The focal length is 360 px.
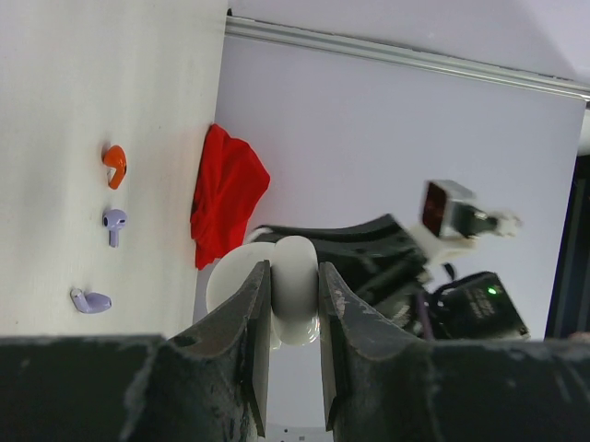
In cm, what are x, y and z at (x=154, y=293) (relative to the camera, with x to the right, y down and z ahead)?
(-17.2, 8.6, 42.1)

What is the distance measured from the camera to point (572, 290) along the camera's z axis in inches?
79.93

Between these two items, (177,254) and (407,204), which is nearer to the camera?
(177,254)

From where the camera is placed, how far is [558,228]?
0.928m

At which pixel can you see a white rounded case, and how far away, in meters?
(296, 252), 0.150 meters

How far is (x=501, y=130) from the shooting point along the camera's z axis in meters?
0.885

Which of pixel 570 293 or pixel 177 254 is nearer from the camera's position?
pixel 177 254

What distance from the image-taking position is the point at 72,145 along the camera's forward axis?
197 mm

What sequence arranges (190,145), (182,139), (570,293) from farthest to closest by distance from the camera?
(570,293), (190,145), (182,139)

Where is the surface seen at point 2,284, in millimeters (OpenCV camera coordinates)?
(-129, 28, 153)

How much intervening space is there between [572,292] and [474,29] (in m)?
1.954

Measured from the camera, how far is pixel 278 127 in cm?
82.6

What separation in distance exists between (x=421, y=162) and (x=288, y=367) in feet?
1.932

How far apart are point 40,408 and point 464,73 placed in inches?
38.76

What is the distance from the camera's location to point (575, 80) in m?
0.874

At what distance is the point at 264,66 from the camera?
32.09 inches

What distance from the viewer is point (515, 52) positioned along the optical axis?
78.0cm

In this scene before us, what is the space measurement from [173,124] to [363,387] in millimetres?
413
